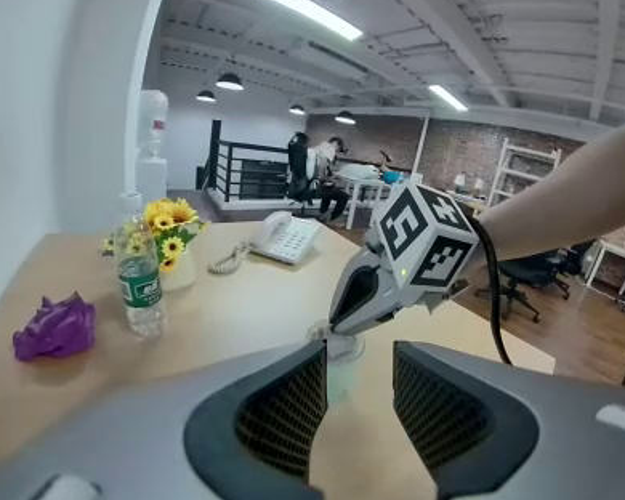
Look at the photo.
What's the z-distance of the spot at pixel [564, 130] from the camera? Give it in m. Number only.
2.556
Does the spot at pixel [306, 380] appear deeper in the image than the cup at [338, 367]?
no
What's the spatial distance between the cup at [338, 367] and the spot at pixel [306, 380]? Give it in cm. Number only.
21.5
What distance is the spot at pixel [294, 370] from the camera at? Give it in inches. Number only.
3.1
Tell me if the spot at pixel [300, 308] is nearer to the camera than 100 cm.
yes
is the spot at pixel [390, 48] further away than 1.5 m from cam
yes
